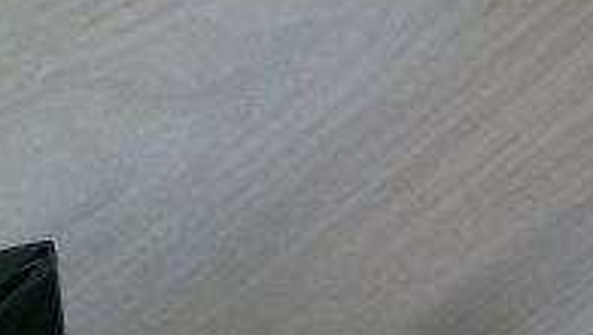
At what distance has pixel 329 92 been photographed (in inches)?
5.69

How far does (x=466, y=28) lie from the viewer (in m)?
0.15

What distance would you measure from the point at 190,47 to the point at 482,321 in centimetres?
8.5

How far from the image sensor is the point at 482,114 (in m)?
0.14

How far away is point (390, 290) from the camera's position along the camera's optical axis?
0.13m

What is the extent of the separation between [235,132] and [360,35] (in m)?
0.04

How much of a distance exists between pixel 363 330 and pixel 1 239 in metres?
0.08

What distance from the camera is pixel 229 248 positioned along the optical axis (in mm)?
135

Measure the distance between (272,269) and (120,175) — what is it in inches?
1.48

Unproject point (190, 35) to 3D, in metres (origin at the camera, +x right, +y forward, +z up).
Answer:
(-0.023, 0.149, 0.029)

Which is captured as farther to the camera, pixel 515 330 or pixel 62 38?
pixel 62 38

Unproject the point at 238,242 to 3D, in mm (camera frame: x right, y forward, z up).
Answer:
(-12, 135, -15)

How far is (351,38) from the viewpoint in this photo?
0.15 meters

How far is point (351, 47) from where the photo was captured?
148 millimetres

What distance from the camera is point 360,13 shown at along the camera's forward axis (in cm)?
15.0

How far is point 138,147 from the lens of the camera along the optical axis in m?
0.14

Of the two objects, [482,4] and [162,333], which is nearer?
[162,333]

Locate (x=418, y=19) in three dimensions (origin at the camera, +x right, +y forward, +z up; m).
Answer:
(0.027, 0.150, 0.033)

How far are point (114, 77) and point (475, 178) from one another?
8.0 centimetres
